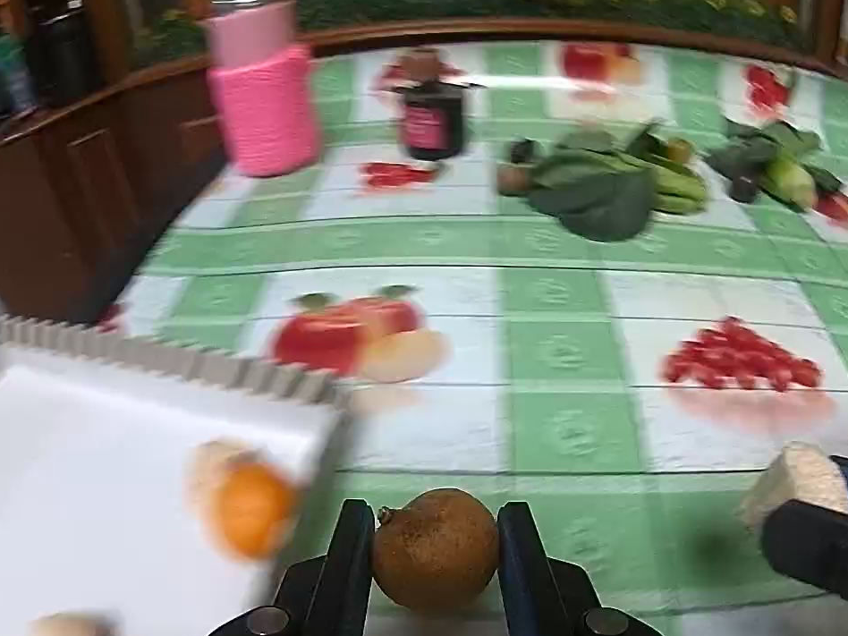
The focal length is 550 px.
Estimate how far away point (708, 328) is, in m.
0.267
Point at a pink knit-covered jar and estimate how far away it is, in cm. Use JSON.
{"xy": [258, 76], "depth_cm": 35.9}
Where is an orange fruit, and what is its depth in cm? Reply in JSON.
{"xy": [252, 496], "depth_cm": 17.2}
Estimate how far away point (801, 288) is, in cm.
28.9
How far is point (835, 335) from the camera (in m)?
0.259
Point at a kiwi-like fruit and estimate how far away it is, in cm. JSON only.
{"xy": [436, 548], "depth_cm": 10.6}
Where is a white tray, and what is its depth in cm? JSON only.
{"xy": [24, 492], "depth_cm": 20.0}
